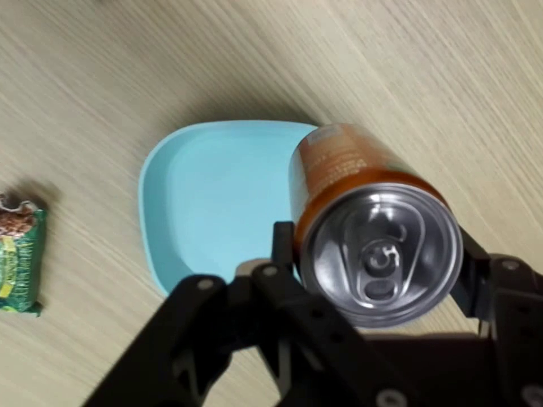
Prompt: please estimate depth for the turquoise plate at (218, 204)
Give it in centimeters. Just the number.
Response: 36.7

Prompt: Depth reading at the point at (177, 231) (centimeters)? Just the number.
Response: 37.5

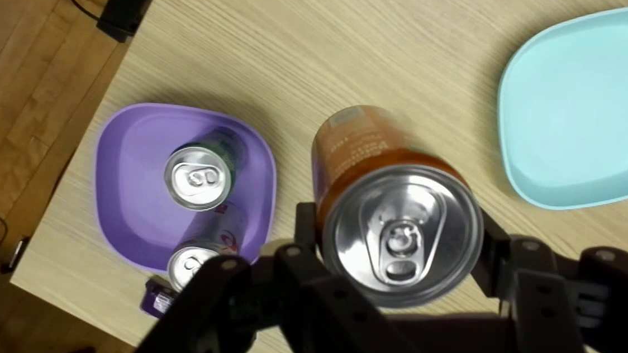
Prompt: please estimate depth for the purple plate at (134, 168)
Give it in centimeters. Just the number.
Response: 43.3

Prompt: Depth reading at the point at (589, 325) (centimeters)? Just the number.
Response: 11.6

